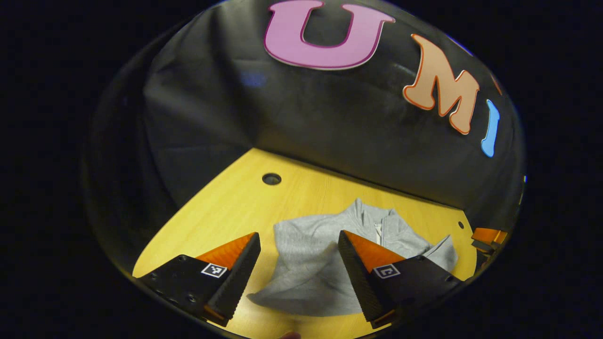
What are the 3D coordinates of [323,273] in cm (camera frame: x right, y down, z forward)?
(3.7, 18.9, 19.2)

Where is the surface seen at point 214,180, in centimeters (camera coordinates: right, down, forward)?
(-22.3, 2.6, 34.1)

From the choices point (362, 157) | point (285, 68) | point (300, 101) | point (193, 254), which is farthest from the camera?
point (362, 157)

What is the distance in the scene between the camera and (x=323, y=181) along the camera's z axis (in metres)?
0.423

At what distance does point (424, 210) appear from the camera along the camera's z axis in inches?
14.95

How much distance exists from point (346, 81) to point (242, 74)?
24.8cm

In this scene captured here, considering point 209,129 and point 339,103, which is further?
point 209,129

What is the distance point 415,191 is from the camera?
414 millimetres

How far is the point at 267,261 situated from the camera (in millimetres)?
208

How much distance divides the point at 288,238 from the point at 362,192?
27.0 cm

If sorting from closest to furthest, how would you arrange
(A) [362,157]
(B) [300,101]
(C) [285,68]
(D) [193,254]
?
(D) [193,254] < (C) [285,68] < (B) [300,101] < (A) [362,157]

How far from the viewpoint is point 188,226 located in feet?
0.716

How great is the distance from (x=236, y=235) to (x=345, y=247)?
0.204 metres

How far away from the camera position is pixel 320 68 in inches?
9.33

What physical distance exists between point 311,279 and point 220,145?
0.452m

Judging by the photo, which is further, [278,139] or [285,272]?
[278,139]

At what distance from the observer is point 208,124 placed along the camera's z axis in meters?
0.355

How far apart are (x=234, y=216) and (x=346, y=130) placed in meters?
0.328

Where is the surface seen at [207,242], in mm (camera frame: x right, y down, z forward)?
(-171, 146, 207)

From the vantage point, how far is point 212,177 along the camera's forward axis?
18.34 inches

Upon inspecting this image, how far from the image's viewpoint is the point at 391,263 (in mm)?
73

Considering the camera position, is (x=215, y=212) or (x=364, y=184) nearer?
(x=215, y=212)

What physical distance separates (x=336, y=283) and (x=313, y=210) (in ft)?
0.624
